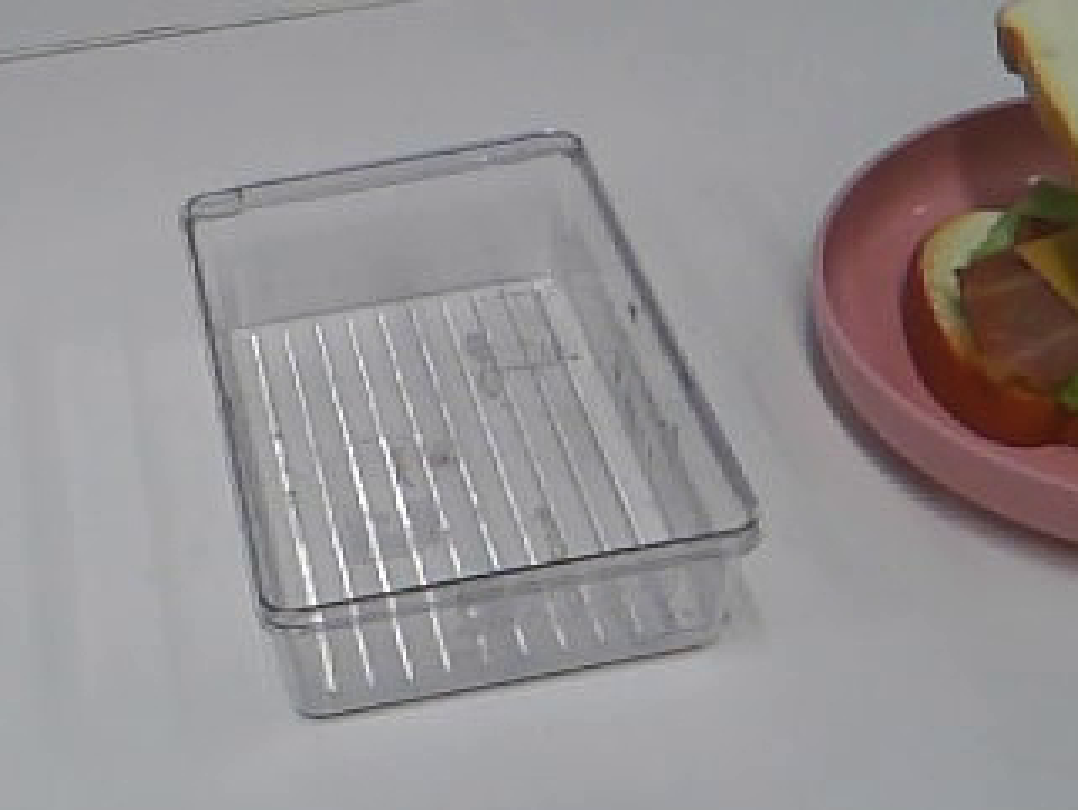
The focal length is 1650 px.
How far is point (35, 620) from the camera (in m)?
0.491
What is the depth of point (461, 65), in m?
0.669
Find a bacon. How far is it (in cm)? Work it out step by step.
Location: (1032, 337)
Opposite edges: (986, 360), (1052, 294)
Size in pixels = √((1052 - 986)² + (360 - 294)²) = 93 px
Actual size ≈ 2.9 cm
Distance from the camera = focal length × actual size / size in pixels = 1650 × 2.9 / 93 = 51.5 cm
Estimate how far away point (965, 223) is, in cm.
54.0
